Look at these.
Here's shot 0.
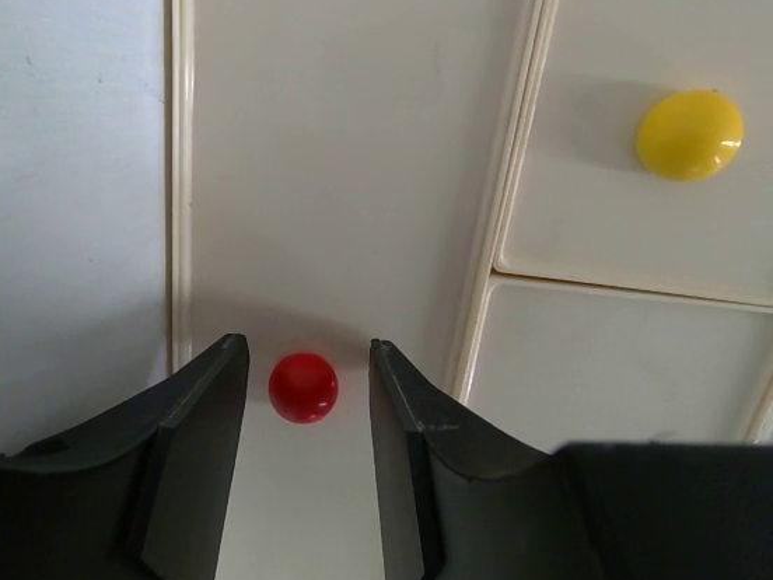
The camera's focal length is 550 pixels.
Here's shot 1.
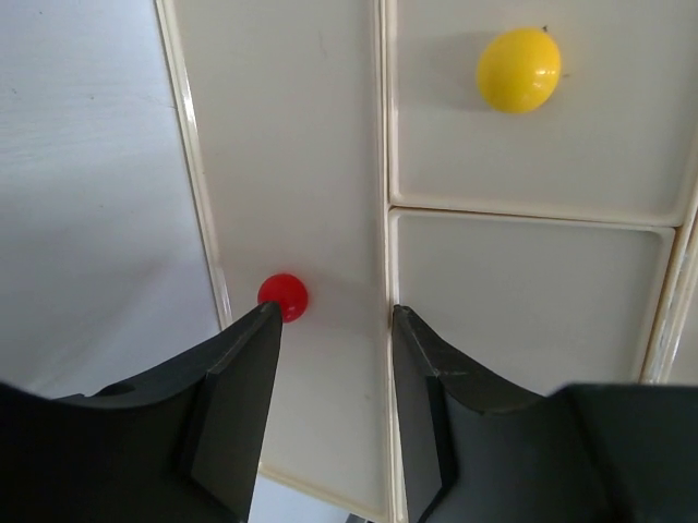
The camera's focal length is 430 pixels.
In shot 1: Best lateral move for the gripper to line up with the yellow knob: right.
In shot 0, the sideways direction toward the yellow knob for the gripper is right.
